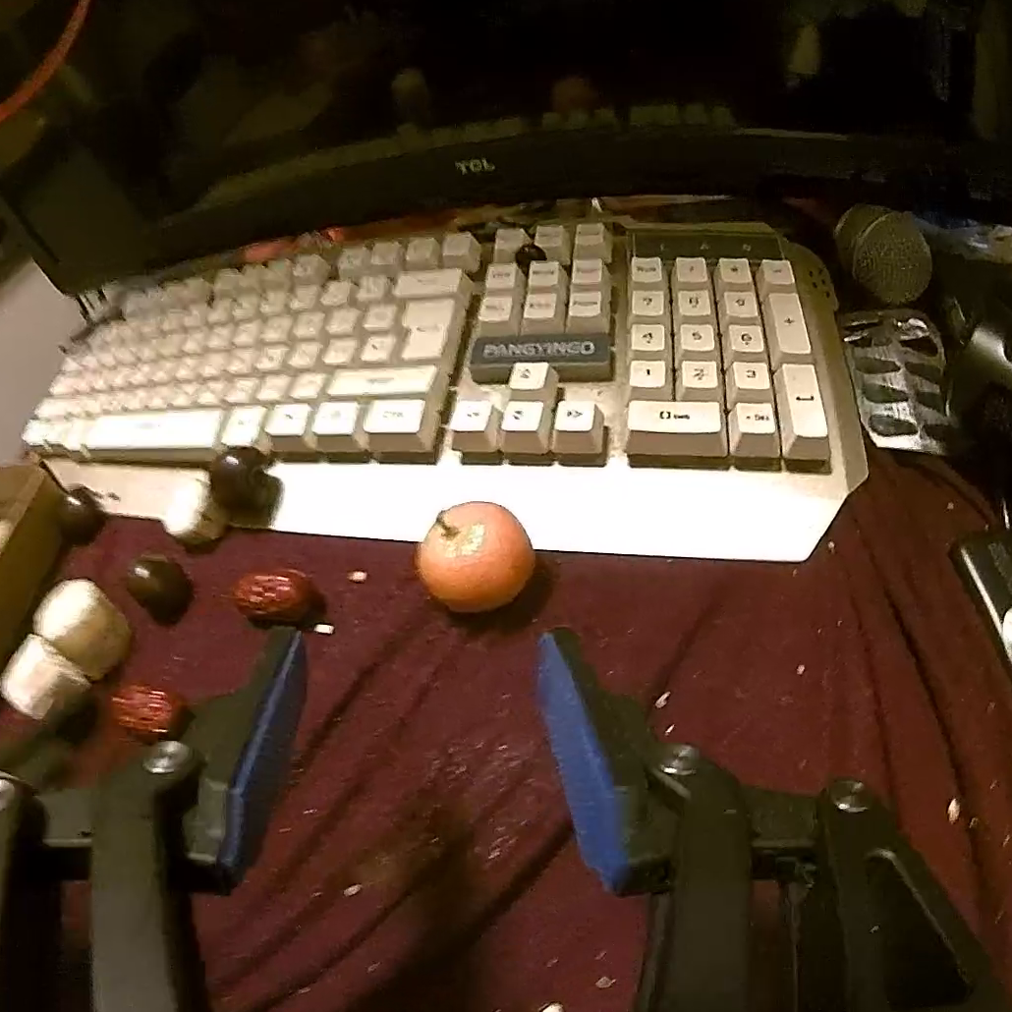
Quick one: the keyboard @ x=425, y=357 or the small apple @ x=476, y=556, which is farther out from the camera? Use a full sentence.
For the small apple @ x=476, y=556 versus the keyboard @ x=425, y=357, the deeper object is the keyboard.

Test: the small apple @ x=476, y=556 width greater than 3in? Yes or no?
no

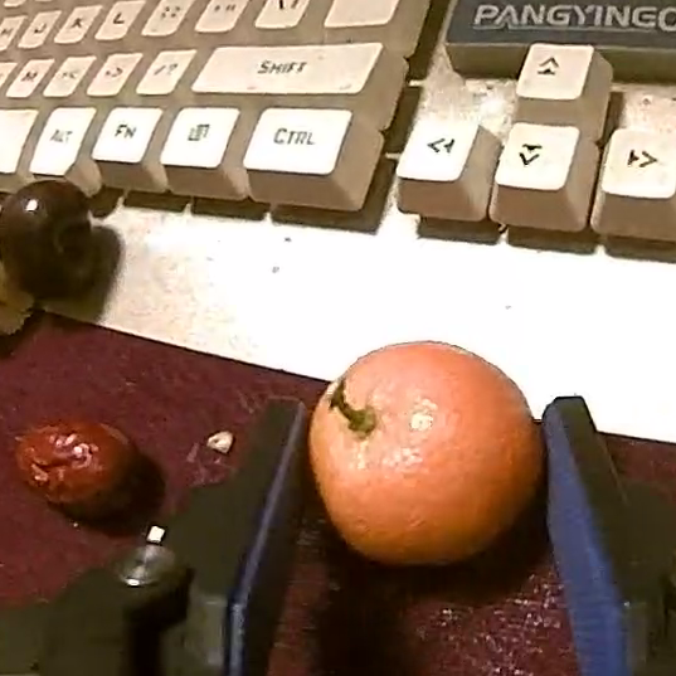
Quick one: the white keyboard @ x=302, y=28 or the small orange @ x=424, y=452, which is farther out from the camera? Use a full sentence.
For the small orange @ x=424, y=452 versus the white keyboard @ x=302, y=28, the deeper object is the white keyboard.

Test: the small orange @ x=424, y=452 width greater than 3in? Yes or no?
no

